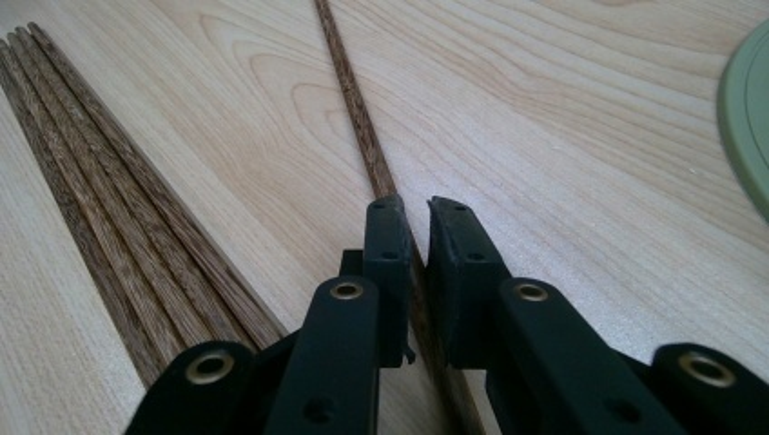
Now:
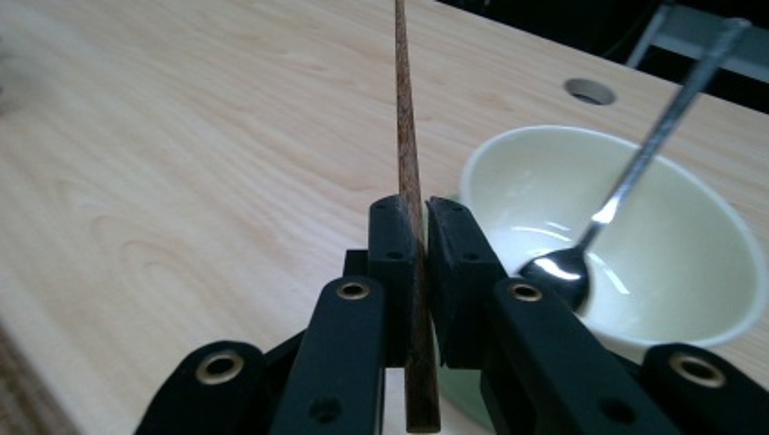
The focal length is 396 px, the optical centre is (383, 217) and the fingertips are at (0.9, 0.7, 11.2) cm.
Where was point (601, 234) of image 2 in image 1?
out of view
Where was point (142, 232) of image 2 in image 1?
[313, 72]
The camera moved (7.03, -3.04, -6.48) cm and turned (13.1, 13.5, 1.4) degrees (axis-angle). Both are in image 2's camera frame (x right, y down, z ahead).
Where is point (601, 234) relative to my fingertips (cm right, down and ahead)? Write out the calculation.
Same point in image 1: out of view, so can't triangulate
Depth by eye ≈ 21.8 cm
Right of the camera = (x - centre x) · depth / focal length = (601 - 383) · 21.8 / 396 = 12.0 cm
Down from the camera = (y - centre y) · depth / focal length = (234 - 217) · 21.8 / 396 = 0.9 cm
Offset = (right, down, depth) - fingertips = (12.0, 0.9, 21.8) - (0.9, 0.7, 11.2) = (11.1, 0.2, 10.6) cm
Between the fingers? no
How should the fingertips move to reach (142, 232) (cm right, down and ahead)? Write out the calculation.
Same point in image 1: (313, 72)
Lens distortion: small
Without the rotation = (313, 72) rotated by (-13.1, -13.5, -1.4) degrees = (215, 165)
Disparity in x = 215 - 142 = 73 px
Pixels from centre = 215 - 383 = -168 px
Depth = (focal length · move right - pixels from centre · move ahead) / disparity = (396 · 7.03 - (-168) · (-6.48)) / 73 = (2783.88 - 1088.64) / 73 = 1695.24 / 73 = 23.2 cm
Right of the camera ≈ -14.3 cm
Down from the camera ≈ 0.9 cm
Offset = (right, down, depth) - fingertips = (-14.3, 0.9, 23.2) - (0.9, 0.7, 11.2) = (-15.2, 0.2, 12.0) cm
Between the fingers? no
